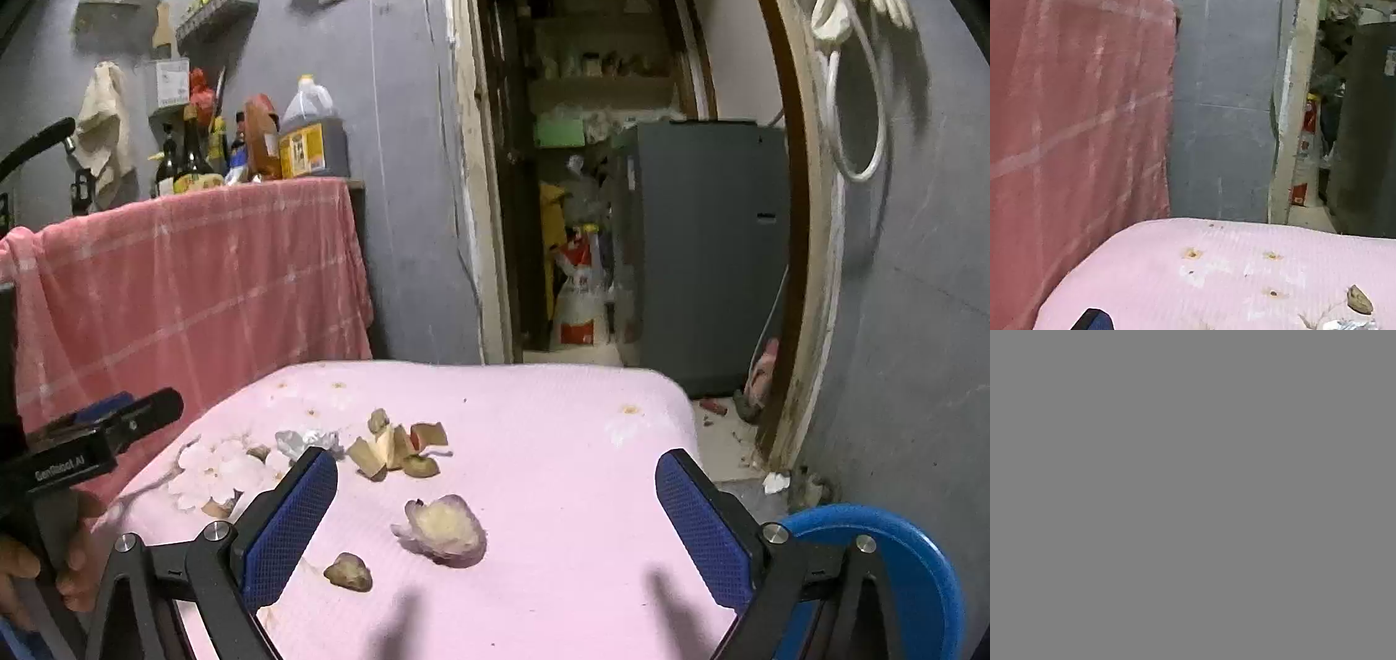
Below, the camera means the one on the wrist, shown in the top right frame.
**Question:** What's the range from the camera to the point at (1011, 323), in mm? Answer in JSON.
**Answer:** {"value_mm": 210}

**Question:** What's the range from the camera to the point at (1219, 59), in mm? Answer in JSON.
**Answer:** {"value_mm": 647}

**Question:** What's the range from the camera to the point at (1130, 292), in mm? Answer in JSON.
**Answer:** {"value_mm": 241}

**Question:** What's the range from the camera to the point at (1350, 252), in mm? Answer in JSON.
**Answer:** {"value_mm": 310}

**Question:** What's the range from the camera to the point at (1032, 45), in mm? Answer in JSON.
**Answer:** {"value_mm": 207}

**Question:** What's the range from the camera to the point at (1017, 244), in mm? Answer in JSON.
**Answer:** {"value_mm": 221}

